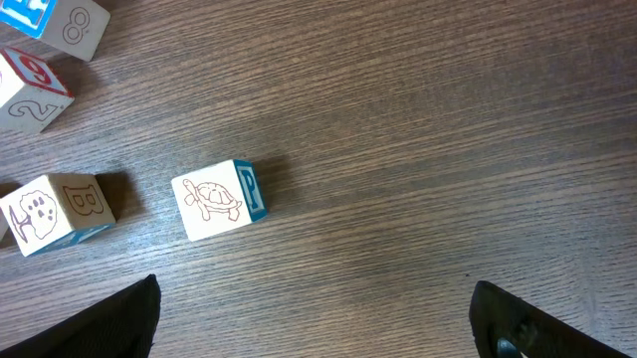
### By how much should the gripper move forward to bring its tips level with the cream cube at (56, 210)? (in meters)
0.057 meters from the fingertips.

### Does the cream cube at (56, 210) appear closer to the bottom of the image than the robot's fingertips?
No.

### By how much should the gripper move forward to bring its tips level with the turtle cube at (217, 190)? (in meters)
0.054 meters from the fingertips.

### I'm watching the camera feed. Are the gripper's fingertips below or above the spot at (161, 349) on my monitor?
In the shot, the gripper's fingertips are above the spot at (161, 349).

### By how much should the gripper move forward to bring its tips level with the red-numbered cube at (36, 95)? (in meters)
0.092 meters from the fingertips.

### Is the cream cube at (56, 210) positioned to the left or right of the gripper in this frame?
That's left.

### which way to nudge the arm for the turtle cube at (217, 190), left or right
From what I can see, left.

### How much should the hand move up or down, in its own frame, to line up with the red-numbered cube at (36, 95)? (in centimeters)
Go 4.2 centimeters up.

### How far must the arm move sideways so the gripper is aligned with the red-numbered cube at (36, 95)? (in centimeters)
Looks like 14.2 centimeters left.

